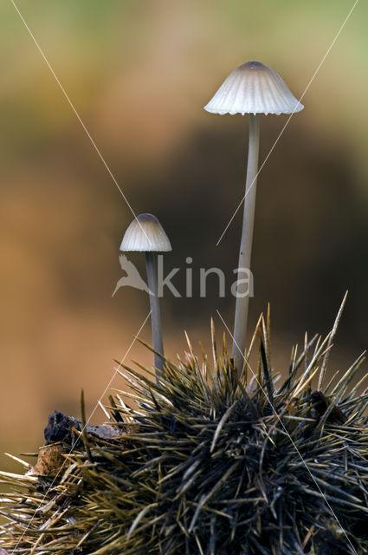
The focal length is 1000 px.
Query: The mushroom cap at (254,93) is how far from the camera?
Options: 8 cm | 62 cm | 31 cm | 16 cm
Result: 16 cm
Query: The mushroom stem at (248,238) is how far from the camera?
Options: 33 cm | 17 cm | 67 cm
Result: 17 cm
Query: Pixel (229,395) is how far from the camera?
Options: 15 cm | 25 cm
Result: 15 cm
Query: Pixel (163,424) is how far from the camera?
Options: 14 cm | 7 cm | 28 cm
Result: 14 cm
